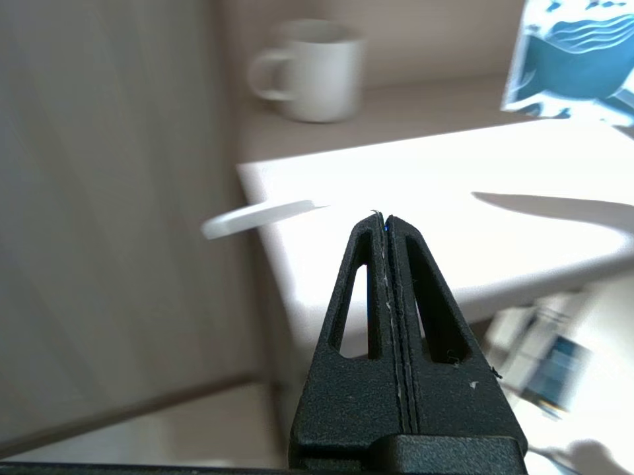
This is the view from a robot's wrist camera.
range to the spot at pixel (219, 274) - 83.8 cm
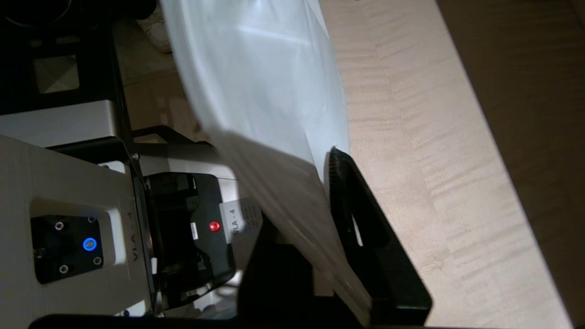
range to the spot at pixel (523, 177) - 27.4 cm
